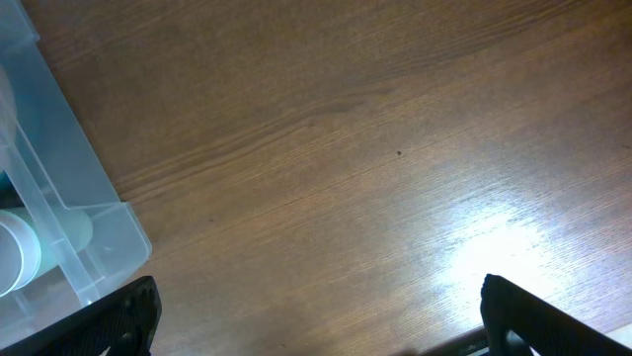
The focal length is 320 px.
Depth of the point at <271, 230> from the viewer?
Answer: 37.8 centimetres
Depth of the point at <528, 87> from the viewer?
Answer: 36.4 centimetres
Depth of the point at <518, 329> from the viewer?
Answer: 7.8 centimetres
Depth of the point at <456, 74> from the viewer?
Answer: 36.3 centimetres
